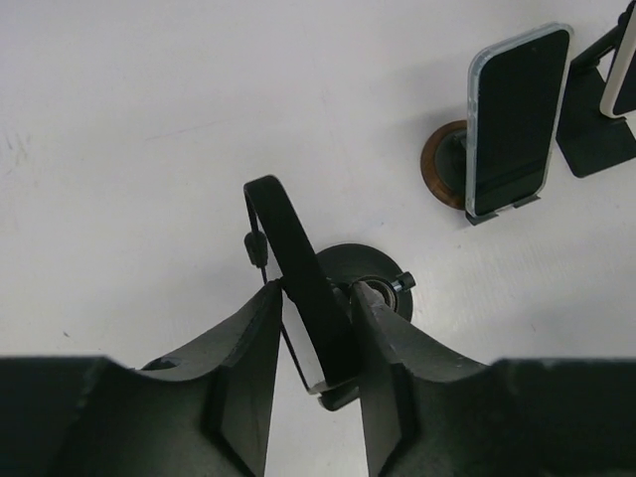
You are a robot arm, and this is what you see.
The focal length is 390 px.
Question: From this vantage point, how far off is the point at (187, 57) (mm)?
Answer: ~412 millimetres

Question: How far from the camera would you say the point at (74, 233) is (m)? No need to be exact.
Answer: ~0.38 metres

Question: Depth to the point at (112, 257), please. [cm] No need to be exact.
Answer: ~38 centimetres

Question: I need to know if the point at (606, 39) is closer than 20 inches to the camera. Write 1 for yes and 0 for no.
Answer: 1

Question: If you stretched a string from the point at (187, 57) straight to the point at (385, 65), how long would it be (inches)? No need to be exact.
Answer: ~8 inches

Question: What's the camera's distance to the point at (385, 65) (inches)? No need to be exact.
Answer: ~16 inches

